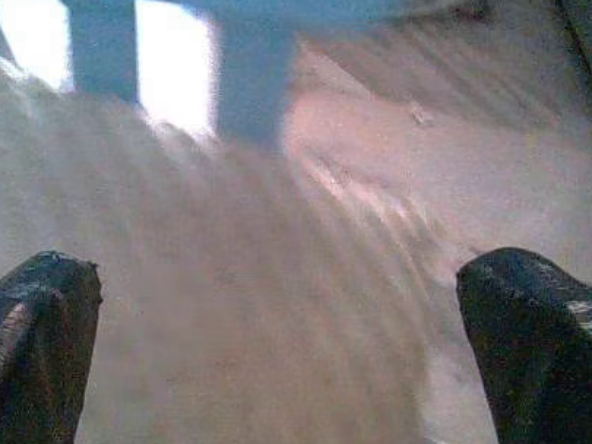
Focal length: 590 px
less depth (the surface at (564, 338) vs the surface at (222, 10))	surface at (564, 338)
distance from camera to the surface at (582, 235) (cm)	92.5
the surface at (228, 70)/the surface at (455, 81) closer to camera	surface at (228, 70)
